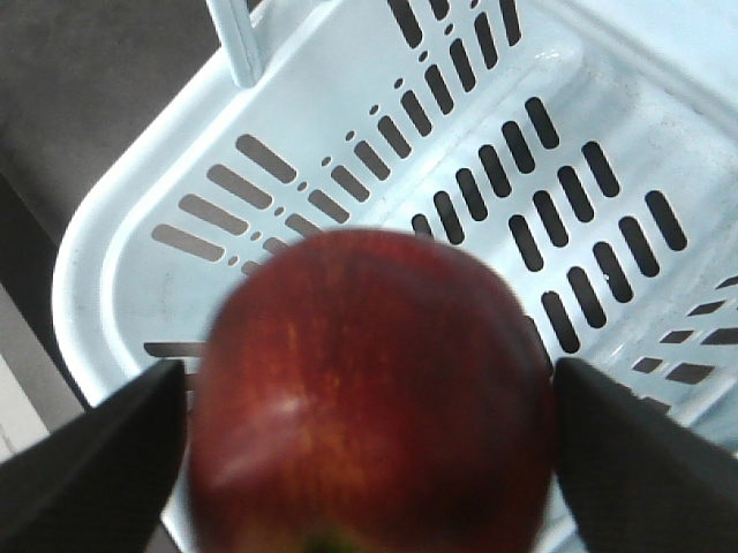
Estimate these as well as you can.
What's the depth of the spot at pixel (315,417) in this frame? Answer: approximately 8.3 cm
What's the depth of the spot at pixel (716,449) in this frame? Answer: approximately 8.4 cm
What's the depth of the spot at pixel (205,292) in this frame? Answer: approximately 24.9 cm
